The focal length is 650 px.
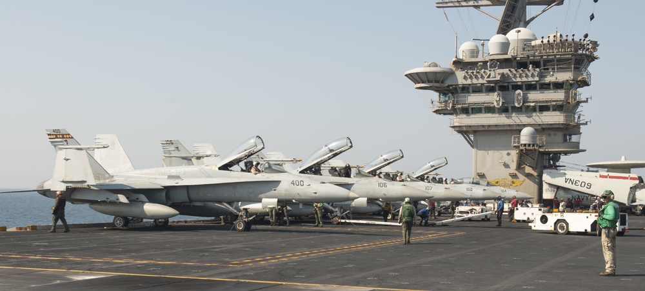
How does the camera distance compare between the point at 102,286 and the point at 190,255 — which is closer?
the point at 102,286

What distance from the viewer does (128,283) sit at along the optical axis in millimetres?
10008

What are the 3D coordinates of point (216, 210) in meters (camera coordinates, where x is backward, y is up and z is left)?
(-26.98, -2.70, 4.39)

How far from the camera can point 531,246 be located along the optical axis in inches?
714

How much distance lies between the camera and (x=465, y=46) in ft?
181

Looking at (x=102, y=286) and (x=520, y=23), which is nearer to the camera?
(x=102, y=286)

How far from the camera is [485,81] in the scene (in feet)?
176

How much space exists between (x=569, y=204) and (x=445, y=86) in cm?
1373

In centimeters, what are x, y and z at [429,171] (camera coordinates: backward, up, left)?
(-4353, -177, -717)

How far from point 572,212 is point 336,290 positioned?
55.4 ft

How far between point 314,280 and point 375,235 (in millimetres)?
11371

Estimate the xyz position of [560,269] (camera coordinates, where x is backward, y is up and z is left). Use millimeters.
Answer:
(-12289, -2334, -4491)

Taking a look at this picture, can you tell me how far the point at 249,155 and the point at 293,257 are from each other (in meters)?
11.7

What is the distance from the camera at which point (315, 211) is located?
27.7 meters

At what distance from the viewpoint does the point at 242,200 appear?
2473cm

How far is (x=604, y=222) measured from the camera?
11453mm

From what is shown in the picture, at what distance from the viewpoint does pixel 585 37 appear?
52.1 m

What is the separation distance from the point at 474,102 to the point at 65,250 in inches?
1712

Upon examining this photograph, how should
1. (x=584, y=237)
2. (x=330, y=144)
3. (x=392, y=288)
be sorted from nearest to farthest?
(x=392, y=288), (x=584, y=237), (x=330, y=144)

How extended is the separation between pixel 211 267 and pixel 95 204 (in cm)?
1398

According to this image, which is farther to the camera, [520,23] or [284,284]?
[520,23]

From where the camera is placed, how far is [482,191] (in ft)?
122

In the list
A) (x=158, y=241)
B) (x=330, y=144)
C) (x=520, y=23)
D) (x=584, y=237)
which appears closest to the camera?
(x=158, y=241)
